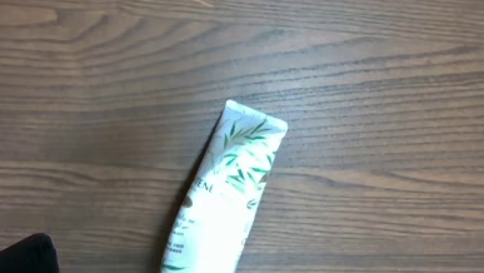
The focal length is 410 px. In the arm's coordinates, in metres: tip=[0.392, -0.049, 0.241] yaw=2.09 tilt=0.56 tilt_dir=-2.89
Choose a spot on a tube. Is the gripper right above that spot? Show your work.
Tube: pixel (215, 219)
Going straight down, the gripper lands at: (218, 182)
Gap right in the image ≈ 0.000 m
Gap up in the image ≈ -0.026 m
Image right, in the arm's axes = (cos(yaw), sin(yaw)) = (cos(2.09), sin(2.09)) = (-0.496, 0.868)
Image up, in the arm's axes = (-sin(yaw), cos(yaw)) = (-0.868, -0.496)
Move = gap right * image right + gap up * image up = 0.000 * (-0.496, 0.868) + (-0.026) * (-0.868, -0.496) = (0.023, 0.013) m
Target = tip + move = (0.392, -0.049) + (0.023, 0.013) = (0.415, -0.036) m
Distance to move = sqrt(0.023^2 + 0.013^2) = 0.026 m
Lined up (within 0.02 m)? 0.026 >= 0.02, so no
